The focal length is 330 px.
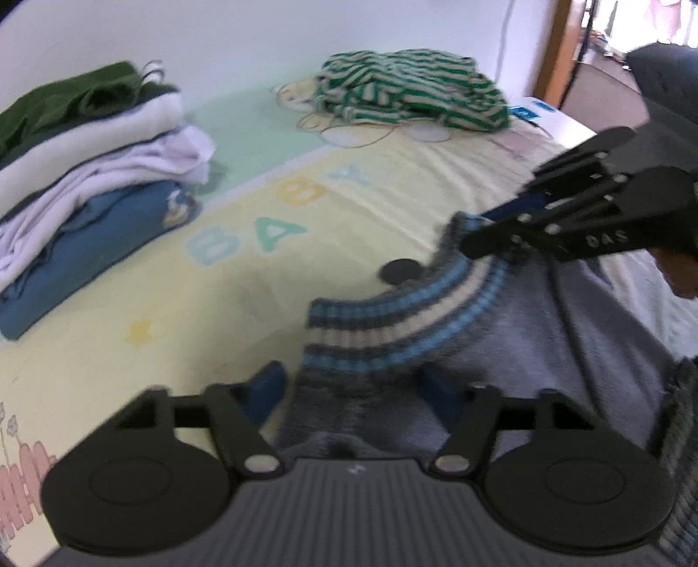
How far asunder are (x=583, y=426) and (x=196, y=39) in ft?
1.68

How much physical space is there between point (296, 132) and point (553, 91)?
1385 mm

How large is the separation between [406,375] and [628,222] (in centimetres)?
12.9

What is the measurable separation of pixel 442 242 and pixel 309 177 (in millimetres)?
134

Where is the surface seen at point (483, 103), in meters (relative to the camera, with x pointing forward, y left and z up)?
(0.357, -0.164, 0.249)

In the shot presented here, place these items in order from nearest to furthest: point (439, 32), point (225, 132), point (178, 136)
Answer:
point (178, 136)
point (225, 132)
point (439, 32)

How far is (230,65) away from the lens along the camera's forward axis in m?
0.36

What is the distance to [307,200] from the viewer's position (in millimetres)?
252

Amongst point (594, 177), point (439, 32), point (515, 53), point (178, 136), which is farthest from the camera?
point (515, 53)

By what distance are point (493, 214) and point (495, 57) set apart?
0.91 meters

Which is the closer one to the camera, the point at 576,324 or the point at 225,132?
the point at 576,324

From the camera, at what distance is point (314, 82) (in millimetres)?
369

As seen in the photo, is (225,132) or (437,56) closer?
(225,132)

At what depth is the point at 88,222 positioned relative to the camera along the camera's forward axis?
167mm

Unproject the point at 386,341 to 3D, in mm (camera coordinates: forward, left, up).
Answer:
(162, -14, -25)

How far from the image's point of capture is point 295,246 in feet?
0.72

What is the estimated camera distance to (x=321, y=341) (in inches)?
6.36

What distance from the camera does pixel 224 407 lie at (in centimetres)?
8.4

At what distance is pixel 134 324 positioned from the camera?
17.3 centimetres

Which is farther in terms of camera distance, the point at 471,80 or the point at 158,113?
the point at 471,80

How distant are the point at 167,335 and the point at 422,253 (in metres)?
0.18

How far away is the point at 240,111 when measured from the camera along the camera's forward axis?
1.182ft

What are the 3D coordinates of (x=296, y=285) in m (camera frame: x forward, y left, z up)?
(0.201, 0.039, 0.004)
